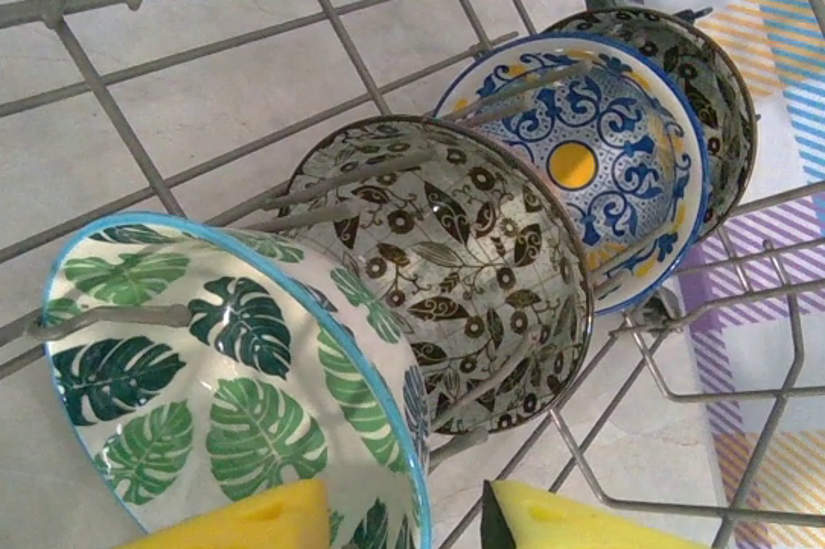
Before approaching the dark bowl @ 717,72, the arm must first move 0.12 meters right and 0.05 meters up.
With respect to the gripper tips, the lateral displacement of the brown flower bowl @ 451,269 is 0.02 meters right.
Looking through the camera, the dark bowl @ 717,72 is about 0.23 meters away.
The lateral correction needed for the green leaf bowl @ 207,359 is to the left.
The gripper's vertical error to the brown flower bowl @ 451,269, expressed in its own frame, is 0.03 meters down.
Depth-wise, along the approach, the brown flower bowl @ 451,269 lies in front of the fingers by 0.16 meters.
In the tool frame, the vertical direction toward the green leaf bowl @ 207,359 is down.
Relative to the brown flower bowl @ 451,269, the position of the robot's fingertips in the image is lower.
